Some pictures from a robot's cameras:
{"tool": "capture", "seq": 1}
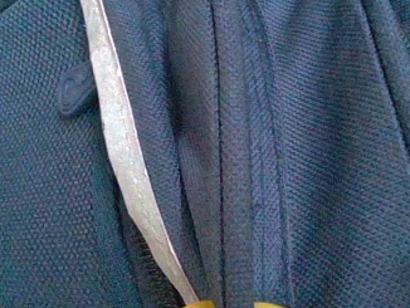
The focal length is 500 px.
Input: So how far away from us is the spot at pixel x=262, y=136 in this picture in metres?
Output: 0.115m
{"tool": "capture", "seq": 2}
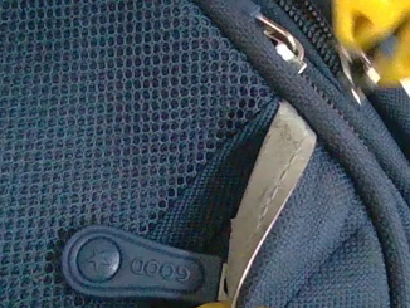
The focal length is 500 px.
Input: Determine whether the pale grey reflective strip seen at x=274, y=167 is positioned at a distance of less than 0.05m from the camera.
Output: no
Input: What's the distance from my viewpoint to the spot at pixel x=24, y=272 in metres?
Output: 0.089m
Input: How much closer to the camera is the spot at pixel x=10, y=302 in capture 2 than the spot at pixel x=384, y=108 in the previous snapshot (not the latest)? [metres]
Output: 0.023m
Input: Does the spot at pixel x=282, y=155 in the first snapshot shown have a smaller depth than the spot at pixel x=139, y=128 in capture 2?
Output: no
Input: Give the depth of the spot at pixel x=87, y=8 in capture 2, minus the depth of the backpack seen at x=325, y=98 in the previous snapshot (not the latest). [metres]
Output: -0.021m
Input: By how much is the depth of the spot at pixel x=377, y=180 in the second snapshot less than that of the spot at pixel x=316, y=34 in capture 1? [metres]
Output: 0.030m
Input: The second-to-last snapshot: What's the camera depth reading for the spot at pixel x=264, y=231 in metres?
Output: 0.106m
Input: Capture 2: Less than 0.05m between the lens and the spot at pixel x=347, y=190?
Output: no
